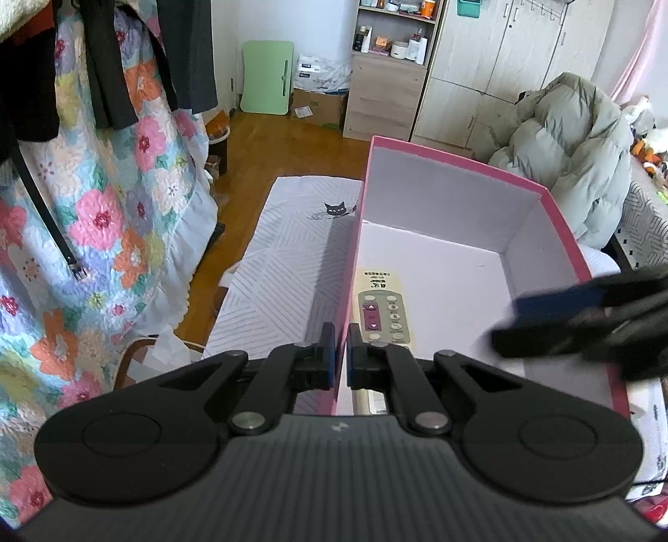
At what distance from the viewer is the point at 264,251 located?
305 mm

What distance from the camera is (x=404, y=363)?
0.280 ft

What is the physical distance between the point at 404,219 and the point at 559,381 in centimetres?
23.3

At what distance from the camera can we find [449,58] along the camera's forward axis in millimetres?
1477

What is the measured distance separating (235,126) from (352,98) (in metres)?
0.83

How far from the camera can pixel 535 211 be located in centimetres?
29.1

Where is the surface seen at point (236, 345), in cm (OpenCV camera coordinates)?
(-8.1, 7.0, 23.5)

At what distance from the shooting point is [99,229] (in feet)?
1.80

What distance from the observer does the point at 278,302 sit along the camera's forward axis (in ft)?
0.88

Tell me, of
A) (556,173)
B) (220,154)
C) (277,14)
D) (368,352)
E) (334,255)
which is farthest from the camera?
(277,14)

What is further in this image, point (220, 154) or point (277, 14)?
point (277, 14)

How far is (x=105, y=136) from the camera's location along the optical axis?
57.4 cm

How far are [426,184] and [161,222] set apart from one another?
2.853 ft

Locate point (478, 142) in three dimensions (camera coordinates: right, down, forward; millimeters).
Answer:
(673, -553, 1317)

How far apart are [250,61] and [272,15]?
0.39 metres

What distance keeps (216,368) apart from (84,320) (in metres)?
0.81

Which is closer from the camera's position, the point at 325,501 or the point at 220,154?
the point at 325,501

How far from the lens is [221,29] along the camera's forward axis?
148.2cm

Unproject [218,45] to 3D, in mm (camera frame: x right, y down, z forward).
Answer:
(-751, -1344, 1531)

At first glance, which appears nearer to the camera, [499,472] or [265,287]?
[499,472]

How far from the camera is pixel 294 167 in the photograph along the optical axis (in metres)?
1.69

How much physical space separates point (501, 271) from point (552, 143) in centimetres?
79.0

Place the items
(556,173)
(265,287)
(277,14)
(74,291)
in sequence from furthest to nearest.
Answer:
(277,14), (556,173), (74,291), (265,287)
